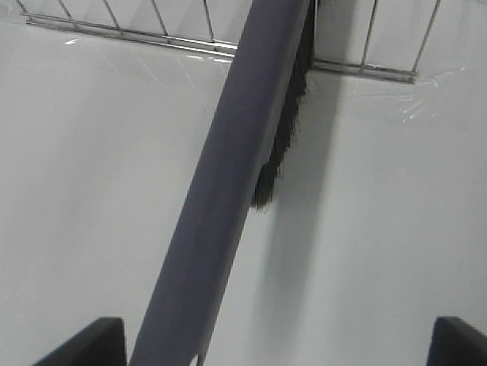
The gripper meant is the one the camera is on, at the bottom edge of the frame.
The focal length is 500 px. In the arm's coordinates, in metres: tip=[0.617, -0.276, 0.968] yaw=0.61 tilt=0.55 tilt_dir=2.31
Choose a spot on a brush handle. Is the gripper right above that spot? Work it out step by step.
Brush handle: at (182, 312)
Going straight down, the gripper lands at: (295, 330)
Offset right in the picture: about -0.044 m
Offset up in the picture: about 0.011 m
Picture right, in the arm's axes = (cos(yaw), sin(yaw)) = (cos(0.61), sin(0.61)) = (0.820, 0.573)
Picture up, in the arm's axes = (-sin(yaw), cos(yaw)) = (-0.573, 0.820)
Move = offset right * picture right + offset up * picture up = -0.044 * (0.820, 0.573) + 0.011 * (-0.573, 0.820) = (-0.042, -0.016) m
Target = tip + move = (0.617, -0.276) + (-0.042, -0.016) = (0.575, -0.292) m
Length of the move = sqrt((-0.042)^2 + (-0.016)^2) = 0.045 m
Lined up (within 0.02 m)? 0.045 >= 0.02, so no
